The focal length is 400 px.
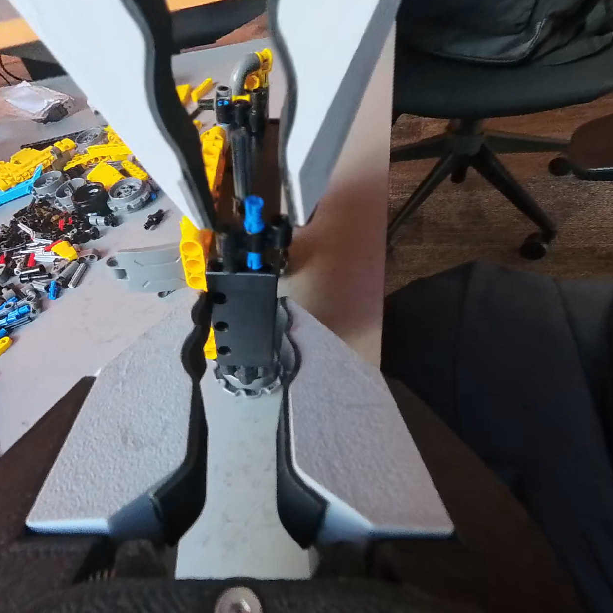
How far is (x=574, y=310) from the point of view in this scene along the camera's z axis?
322mm

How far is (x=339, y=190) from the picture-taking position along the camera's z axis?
314mm

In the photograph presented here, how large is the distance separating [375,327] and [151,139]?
160mm

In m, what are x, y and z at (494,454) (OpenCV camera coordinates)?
(0.123, 0.101, 0.284)

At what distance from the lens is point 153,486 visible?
2.49 inches

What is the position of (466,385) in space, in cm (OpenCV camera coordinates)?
(11.4, 6.1, 31.2)

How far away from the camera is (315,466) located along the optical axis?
7.2cm

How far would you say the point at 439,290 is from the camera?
0.380 metres

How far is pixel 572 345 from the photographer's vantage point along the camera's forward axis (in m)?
0.298

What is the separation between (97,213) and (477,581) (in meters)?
0.359

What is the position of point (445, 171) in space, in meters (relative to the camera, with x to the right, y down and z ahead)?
(0.364, -0.361, 1.204)

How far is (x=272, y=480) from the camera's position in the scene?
0.172 metres

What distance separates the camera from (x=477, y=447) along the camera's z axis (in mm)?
293

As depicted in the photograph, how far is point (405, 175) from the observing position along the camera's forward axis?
4.935ft
